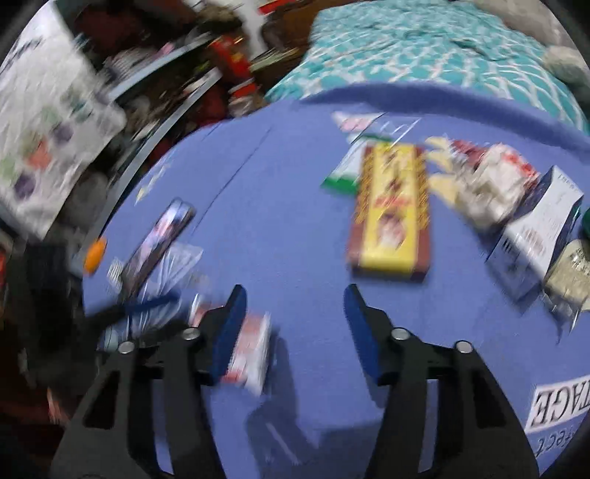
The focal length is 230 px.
[INFO] the point at x=145, y=151 to the pink wrapper @ x=251, y=350 dist (millimeters): 1161
[INFO] more distant: the point at x=479, y=308 or the point at x=150, y=279: point at x=150, y=279
[INFO] which farther the pink wrapper @ x=251, y=350 or the point at x=145, y=151: point at x=145, y=151
[INFO] Euclidean the point at x=153, y=244–the point at x=323, y=314 (millimeters): 288
[INFO] the point at x=153, y=244 z-depth (millimeters): 311
[INFO] Euclidean distance the point at x=479, y=308 to the point at x=332, y=291 (millimeters): 124
[INFO] the point at x=427, y=294 depth (millimeters): 149
